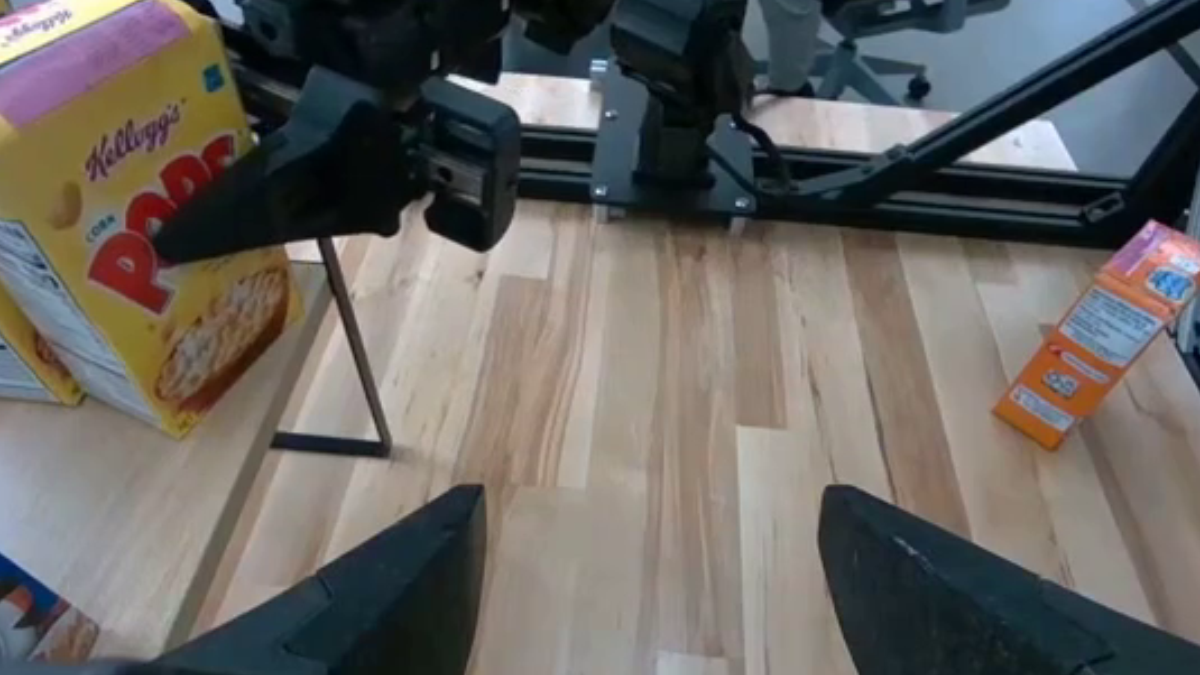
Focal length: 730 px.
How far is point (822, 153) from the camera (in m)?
0.59
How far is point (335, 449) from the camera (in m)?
0.42
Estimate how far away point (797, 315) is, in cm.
51.2
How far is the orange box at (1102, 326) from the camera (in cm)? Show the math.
Actual span ≈ 4.0 cm
Opposite edges: (1076, 302), (1136, 357)
Span in pixels = √((1136 - 1076)² + (357 - 302)²) = 81 px
Distance = focal length × actual span / span in pixels = 730 × 4.0 / 81 = 36.0 cm
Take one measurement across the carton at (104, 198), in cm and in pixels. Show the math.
Actual span ≈ 8.4 cm
Opposite edges: (2, 280), (235, 93)
Span in pixels = √((235 - 2)² + (280 - 93)²) = 299 px
